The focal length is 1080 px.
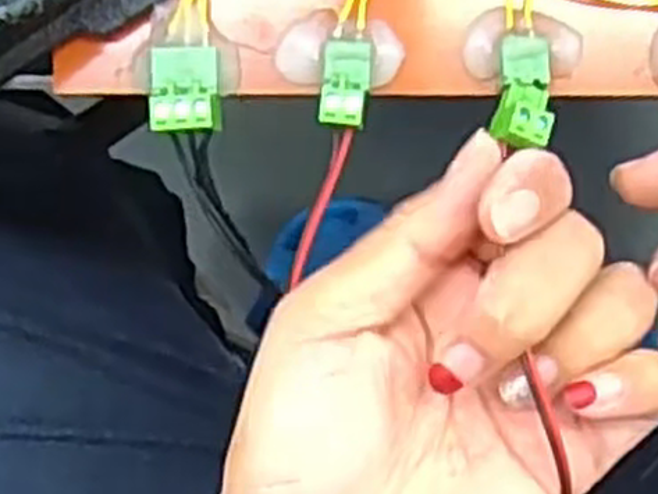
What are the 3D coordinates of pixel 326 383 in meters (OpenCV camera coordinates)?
(-0.001, 0.033, 0.260)

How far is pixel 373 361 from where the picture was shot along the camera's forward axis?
0.26m

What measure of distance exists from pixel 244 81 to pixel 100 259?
0.22 m

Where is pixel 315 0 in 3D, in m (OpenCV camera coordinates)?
(-0.004, -0.065, 0.283)

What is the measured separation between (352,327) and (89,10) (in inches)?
4.20

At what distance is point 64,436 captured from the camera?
452 millimetres

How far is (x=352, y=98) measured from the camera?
26.9 cm

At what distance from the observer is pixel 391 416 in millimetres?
263

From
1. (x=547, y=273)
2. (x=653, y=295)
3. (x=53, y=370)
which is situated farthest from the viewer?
(x=53, y=370)

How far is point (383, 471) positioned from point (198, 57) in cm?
11.4

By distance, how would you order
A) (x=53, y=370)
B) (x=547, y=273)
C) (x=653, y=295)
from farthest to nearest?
1. (x=53, y=370)
2. (x=653, y=295)
3. (x=547, y=273)

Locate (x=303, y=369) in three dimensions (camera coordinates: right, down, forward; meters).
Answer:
(-0.006, 0.029, 0.261)

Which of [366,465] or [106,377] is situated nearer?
[366,465]

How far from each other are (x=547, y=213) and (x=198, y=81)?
0.10 meters

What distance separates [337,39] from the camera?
0.28 metres

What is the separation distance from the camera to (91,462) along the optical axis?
45.7 centimetres

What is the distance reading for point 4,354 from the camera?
44.8cm

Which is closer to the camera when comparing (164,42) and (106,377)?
(164,42)

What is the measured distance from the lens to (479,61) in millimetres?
278

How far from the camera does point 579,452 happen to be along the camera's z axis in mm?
276

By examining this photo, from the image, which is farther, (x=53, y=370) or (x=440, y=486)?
(x=53, y=370)

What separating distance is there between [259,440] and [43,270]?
23.8 cm
